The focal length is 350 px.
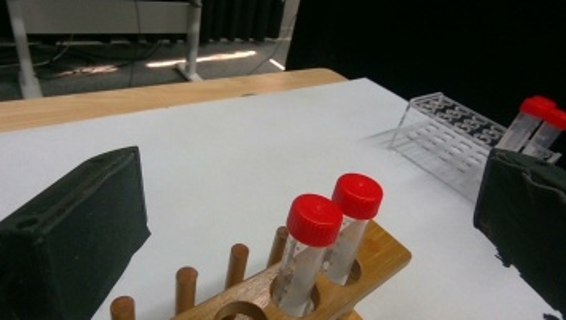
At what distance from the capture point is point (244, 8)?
240.8 centimetres

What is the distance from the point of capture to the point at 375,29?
50.52 inches

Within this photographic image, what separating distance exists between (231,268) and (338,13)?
143.0cm

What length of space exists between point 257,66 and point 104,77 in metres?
0.94

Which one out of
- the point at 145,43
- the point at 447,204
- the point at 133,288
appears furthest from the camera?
the point at 145,43

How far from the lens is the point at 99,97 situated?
443 millimetres

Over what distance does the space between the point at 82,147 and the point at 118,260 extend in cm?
30.2

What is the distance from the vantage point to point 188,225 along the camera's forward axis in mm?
284

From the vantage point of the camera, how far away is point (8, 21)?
1.69 meters

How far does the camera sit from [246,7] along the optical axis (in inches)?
94.43

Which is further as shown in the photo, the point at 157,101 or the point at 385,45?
the point at 385,45

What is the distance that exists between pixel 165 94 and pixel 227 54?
192.3cm

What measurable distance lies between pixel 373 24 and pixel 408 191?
1.06 m

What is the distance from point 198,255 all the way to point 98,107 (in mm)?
270

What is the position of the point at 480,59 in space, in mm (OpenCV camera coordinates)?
(558, -284, 972)

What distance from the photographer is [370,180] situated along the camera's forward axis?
15.8cm

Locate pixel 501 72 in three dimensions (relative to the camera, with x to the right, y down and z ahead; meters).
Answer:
(0.591, -0.238, 0.933)

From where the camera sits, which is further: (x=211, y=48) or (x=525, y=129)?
(x=211, y=48)

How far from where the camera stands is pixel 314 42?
155.2 cm

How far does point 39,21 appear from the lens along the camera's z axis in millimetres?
1369

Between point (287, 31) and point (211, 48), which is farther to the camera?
point (287, 31)

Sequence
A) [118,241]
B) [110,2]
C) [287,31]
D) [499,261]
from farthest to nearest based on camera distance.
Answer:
[287,31] > [110,2] > [499,261] > [118,241]

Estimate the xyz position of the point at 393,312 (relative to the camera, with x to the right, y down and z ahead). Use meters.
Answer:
(0.081, 0.113, 0.260)
